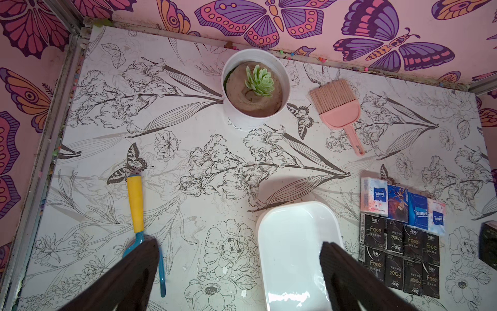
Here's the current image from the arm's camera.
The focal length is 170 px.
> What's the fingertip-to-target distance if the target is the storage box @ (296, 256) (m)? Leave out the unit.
0.344
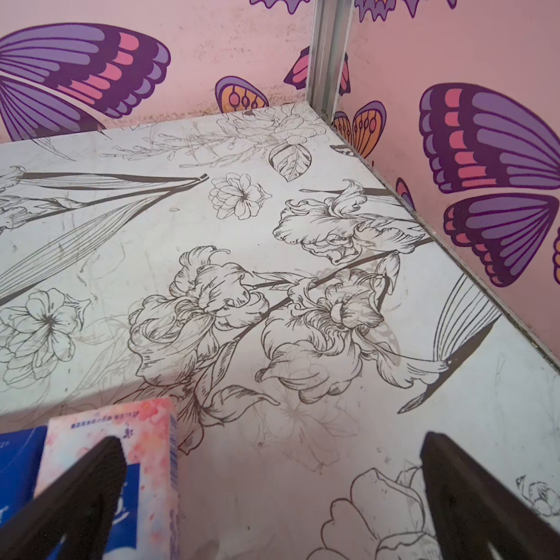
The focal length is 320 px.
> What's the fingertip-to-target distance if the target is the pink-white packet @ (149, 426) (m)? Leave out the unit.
0.073
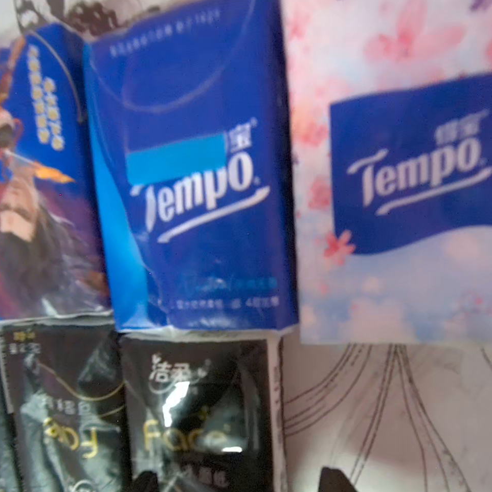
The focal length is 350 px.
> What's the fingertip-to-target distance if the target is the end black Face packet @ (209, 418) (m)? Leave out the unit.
0.021
